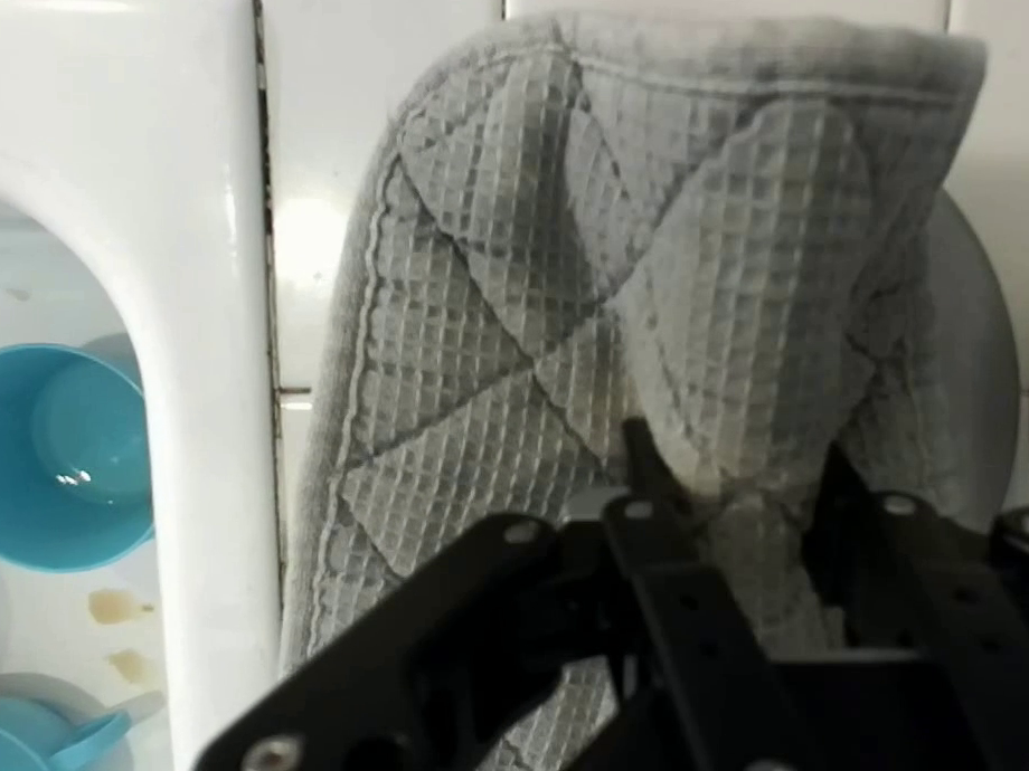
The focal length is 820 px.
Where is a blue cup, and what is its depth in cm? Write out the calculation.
Location: (29, 417)
Edges: (1, 349), (45, 571)
Span in the image = √((45 − 1)² + (571 − 349)²) = 226 px
Real span ≈ 9.4 cm
Distance from the camera = focal length × real span ÷ span in the image = 820 × 9.4 ÷ 226 = 34.1 cm
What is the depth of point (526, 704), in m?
0.12
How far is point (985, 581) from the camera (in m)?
0.10
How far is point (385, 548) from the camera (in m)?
0.18
